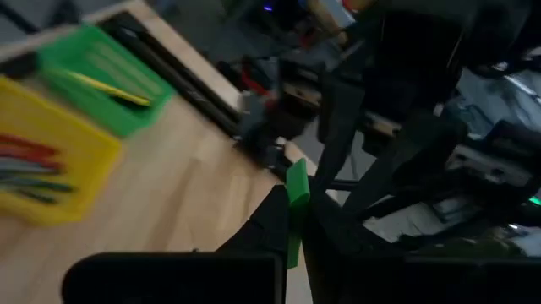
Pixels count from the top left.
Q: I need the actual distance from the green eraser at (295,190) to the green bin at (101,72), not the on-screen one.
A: 0.466m.
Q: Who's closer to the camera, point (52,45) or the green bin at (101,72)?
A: Point (52,45).
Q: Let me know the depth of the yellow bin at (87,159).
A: 0.340m.
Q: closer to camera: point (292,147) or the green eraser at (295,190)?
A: The green eraser at (295,190).
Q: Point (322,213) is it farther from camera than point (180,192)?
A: No.
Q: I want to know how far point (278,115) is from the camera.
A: 0.573m.
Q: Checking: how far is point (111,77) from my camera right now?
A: 0.448m.
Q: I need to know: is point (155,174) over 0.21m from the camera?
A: Yes.
